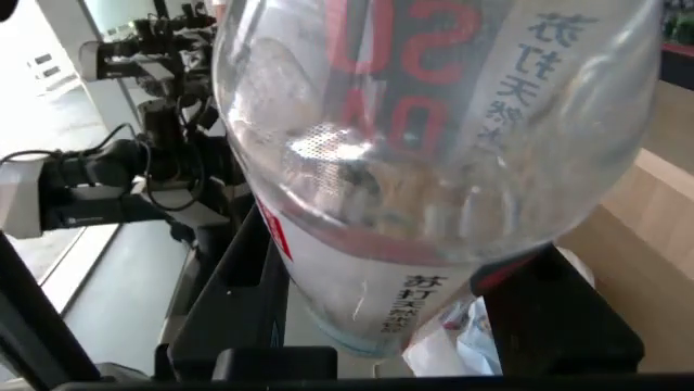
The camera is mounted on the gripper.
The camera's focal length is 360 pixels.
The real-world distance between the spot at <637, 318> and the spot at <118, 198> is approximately 896mm.
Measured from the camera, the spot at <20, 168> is 627mm away.
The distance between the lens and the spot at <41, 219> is 653mm.
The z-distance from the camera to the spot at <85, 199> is 659mm.
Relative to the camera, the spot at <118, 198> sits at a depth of 657mm.
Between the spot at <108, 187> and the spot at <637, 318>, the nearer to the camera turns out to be the spot at <637, 318>.
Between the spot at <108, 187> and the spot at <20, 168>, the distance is 149mm.
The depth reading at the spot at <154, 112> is 573mm.
